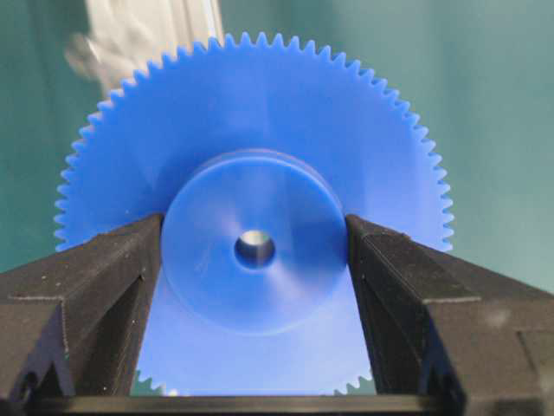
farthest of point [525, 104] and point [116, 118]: point [525, 104]
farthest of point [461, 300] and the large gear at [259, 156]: the large gear at [259, 156]
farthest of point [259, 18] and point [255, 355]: point [259, 18]
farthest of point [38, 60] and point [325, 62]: point [38, 60]
